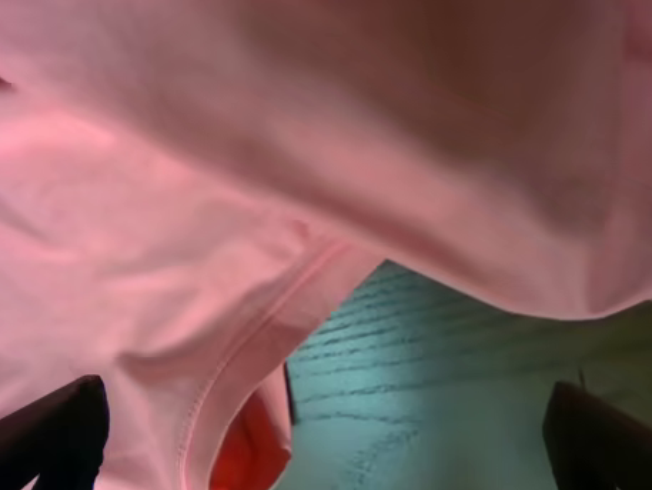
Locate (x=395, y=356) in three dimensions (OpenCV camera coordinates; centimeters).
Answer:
(2.7, 4.3, 17.7)

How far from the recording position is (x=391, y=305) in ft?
0.561

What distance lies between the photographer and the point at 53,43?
147 millimetres

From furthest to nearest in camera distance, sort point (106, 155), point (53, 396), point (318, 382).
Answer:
point (318, 382) > point (106, 155) > point (53, 396)

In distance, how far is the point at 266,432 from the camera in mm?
192

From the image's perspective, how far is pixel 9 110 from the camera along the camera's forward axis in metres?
0.158

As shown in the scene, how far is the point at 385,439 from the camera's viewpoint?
19.0 cm

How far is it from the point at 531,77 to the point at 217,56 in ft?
0.319

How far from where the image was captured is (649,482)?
0.066 m

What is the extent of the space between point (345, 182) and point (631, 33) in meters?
0.095

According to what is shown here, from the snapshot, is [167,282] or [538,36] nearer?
[538,36]

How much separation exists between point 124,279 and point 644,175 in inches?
7.21

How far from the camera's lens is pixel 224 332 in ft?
0.581

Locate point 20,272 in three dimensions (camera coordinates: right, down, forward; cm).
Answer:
(-12.0, 1.1, 18.0)

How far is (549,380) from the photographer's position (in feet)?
0.569

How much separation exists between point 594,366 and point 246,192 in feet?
0.464

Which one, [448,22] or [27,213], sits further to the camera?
[27,213]

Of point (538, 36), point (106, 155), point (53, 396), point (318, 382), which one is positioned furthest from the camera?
point (318, 382)

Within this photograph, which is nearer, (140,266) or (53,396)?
(53,396)

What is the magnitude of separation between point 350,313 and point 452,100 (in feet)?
0.271

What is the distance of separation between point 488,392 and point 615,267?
0.065m

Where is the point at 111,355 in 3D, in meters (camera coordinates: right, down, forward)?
(-0.085, 0.044, 0.184)

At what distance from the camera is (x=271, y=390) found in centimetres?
18.5
